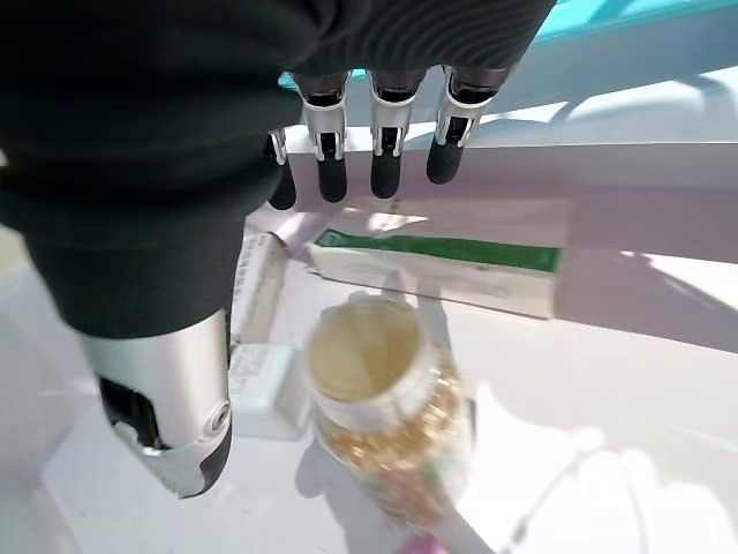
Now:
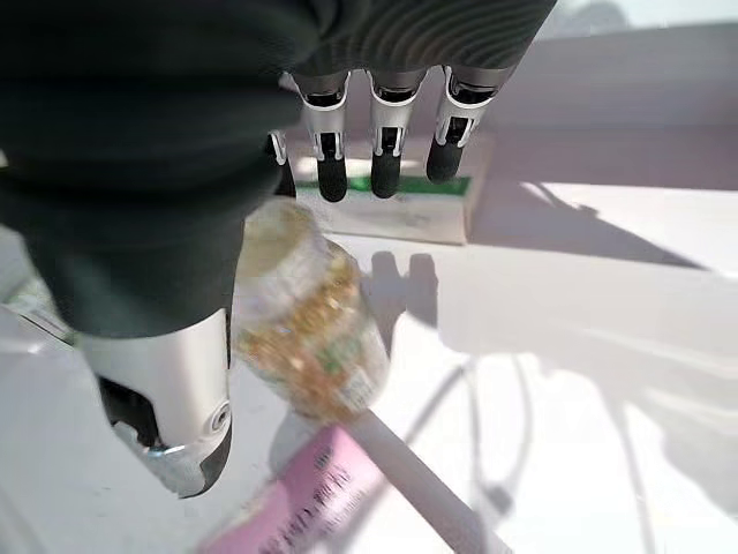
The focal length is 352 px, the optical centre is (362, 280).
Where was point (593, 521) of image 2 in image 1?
out of view
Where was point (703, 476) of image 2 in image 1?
out of view
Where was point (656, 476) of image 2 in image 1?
out of view
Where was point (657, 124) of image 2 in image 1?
out of view
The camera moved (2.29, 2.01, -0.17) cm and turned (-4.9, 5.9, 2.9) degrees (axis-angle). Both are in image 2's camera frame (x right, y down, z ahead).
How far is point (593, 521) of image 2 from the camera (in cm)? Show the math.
Same point in image 1: out of view, so can't triangulate
Estimated depth ≈ 11.4 cm
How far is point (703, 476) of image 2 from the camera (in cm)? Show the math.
Same point in image 1: out of view, so can't triangulate
Estimated depth ≈ 11.4 cm
